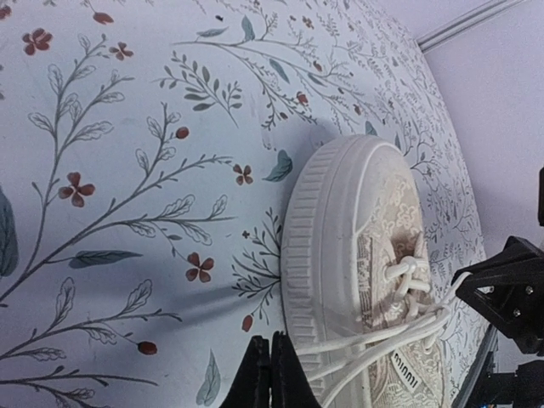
Answer this for the image: the surface at column 490, row 376 closer to the camera than the surface at column 467, row 289? Answer: Nope.
If I'm looking through this camera, how far away is the surface at column 362, row 312? Answer in a sentence. Answer: The surface at column 362, row 312 sits about 11.8 centimetres away.
What's the camera's distance to the surface at column 464, row 25? Answer in a sentence. Answer: I'd say 51.9 centimetres.
Could you work out the distance between the surface at column 464, row 25 and the surface at column 490, row 376? Answer in a sentence. Answer: It's about 77.9 centimetres.
The surface at column 103, row 36 — depth? Tell me briefly. Answer: About 11.6 centimetres from the camera.
Compute the depth of the surface at column 144, row 277 in camera coordinates. Answer in a sentence. Answer: Its depth is about 10.7 centimetres.
Distance of the surface at column 103, row 36 relative to the surface at column 444, row 149? Tell me briefly. Answer: 51.2 centimetres or so.
Distance of the surface at column 444, row 149 from the lens? Tell me briefly. Answer: Maybe 44.2 centimetres.
